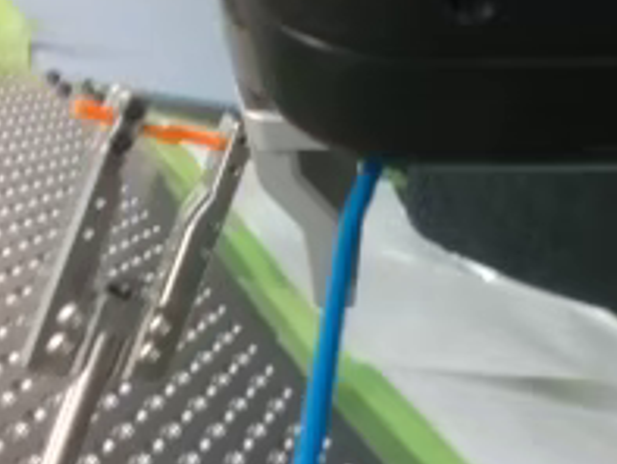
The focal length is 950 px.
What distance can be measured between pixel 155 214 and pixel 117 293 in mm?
412

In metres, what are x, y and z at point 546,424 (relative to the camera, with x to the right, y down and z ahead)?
(0.137, 0.112, 0.538)

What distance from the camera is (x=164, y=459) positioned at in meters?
0.38

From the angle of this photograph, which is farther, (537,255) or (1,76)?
(537,255)

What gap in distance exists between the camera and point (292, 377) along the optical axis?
47.7cm

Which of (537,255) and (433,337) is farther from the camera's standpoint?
(537,255)

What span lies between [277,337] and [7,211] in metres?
0.16

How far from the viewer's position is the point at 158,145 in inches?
30.03

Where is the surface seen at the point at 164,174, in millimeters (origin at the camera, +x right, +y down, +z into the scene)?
(-101, -41, 702)

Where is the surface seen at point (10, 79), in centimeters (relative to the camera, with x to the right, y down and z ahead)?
(-22.7, -11.8, 78.4)

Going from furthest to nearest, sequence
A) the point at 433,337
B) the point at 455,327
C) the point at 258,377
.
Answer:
1. the point at 455,327
2. the point at 433,337
3. the point at 258,377

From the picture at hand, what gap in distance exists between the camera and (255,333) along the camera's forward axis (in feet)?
1.67

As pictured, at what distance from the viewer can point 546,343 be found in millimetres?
676

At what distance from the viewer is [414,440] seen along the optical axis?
46.0 cm

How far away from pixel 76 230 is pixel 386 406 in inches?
12.19

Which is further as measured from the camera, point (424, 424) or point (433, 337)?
point (433, 337)

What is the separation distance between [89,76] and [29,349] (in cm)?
70.2

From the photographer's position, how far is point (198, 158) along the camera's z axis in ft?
2.54

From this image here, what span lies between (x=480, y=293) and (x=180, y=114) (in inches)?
13.41

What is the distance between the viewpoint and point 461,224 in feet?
2.93

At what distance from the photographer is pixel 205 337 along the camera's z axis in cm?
48.5

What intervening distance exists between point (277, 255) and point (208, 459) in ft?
0.86

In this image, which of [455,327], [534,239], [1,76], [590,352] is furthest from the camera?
[534,239]
